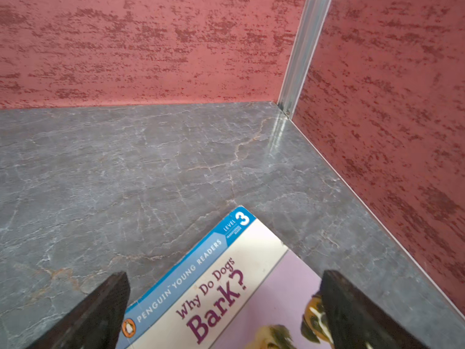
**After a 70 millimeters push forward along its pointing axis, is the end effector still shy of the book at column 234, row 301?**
no

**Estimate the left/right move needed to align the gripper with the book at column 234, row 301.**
10 millimeters right

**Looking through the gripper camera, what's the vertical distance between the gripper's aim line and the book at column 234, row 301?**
82 millimeters down

